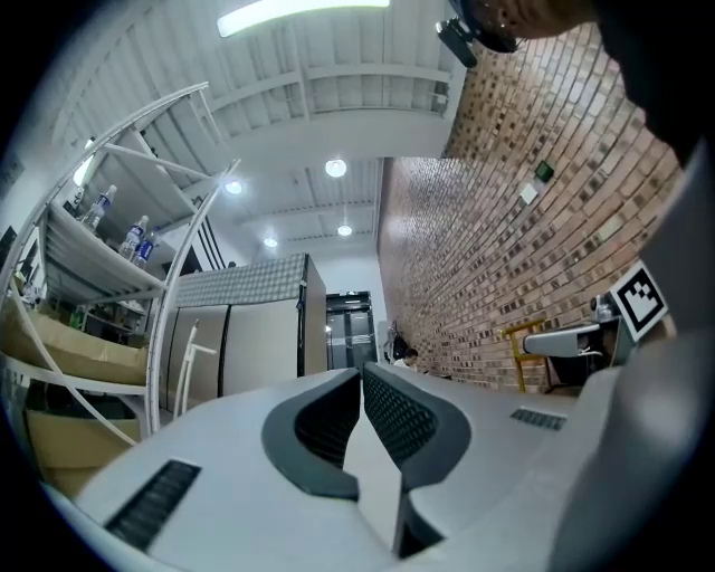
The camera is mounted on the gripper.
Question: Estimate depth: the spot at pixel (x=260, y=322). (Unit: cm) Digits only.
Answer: 145.8

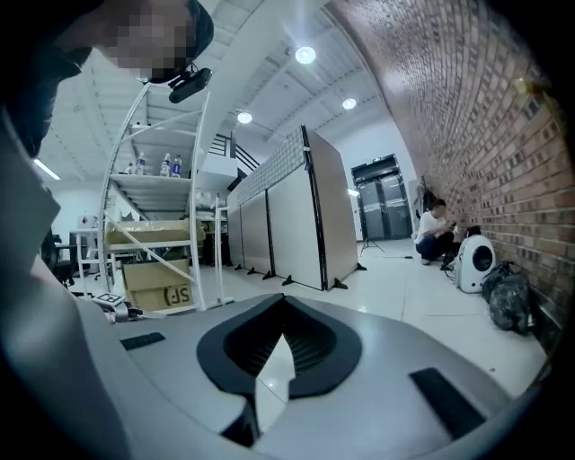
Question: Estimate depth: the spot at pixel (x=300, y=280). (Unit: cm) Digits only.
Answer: 146.2

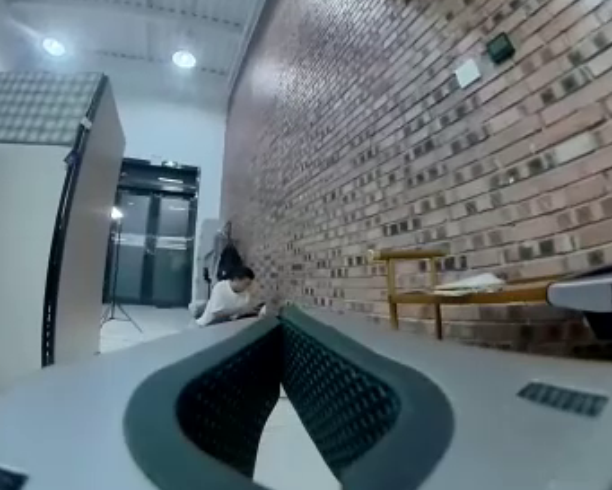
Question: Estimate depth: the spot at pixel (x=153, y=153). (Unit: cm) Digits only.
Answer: 436.6

